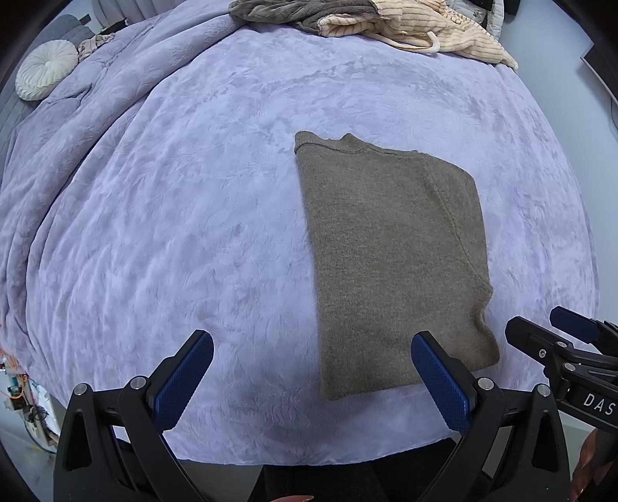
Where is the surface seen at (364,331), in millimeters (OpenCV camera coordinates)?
(60, 77, 251)

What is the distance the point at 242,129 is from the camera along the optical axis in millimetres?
325

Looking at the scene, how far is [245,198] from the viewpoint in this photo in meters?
0.30

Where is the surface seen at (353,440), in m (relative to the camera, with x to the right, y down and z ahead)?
(0.055, 0.227, 0.237)

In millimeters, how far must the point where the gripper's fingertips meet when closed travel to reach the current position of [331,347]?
138

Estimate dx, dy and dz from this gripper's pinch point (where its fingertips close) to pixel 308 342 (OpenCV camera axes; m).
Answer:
(-0.001, 0.058, 0.134)

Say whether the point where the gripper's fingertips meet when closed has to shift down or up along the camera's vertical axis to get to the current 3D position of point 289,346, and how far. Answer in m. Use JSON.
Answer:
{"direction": "down", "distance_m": 0.063}

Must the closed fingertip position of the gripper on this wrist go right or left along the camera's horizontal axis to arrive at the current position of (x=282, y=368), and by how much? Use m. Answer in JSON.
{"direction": "left", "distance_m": 0.032}

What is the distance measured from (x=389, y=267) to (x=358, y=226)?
0.198ft

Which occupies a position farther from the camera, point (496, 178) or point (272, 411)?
point (496, 178)

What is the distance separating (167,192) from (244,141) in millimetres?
141

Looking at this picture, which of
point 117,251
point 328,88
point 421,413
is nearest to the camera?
point 421,413

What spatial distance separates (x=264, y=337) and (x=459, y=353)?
9.28 inches

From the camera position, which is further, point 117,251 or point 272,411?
point 117,251

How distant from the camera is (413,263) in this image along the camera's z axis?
26.1cm

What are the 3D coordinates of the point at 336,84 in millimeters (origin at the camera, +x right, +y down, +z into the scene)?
(48, -314, 337)

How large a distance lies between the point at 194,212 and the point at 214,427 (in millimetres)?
294

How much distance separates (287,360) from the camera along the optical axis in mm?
259

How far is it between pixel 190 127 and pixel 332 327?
385 millimetres

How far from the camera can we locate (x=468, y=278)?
24.7 cm

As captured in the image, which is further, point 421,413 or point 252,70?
point 252,70

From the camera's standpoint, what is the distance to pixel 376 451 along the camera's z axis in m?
0.23

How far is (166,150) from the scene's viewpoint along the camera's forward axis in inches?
12.43

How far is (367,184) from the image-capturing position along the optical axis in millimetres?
289

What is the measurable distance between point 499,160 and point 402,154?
8.74 inches

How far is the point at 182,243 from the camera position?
0.947 ft

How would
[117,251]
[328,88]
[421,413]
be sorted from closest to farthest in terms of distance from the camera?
[421,413] → [117,251] → [328,88]
